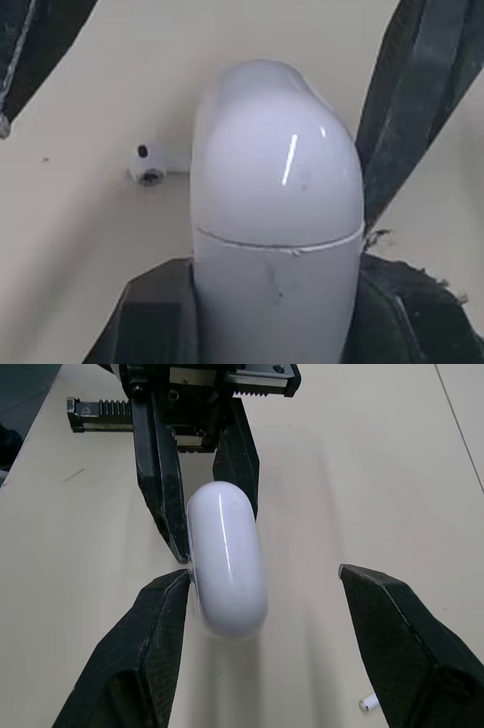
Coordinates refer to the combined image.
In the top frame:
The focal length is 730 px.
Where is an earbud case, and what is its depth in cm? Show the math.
Position in the image: (272, 194)
Edges: (192, 245), (362, 245)
Span in the image = 362 - 192 = 170 px
Physical span ≈ 1.9 cm
Depth = focal length · physical span / span in the image = 730 · 1.9 / 170 = 8.2 cm
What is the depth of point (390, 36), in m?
0.13
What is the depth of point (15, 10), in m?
0.11
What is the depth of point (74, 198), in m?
0.28
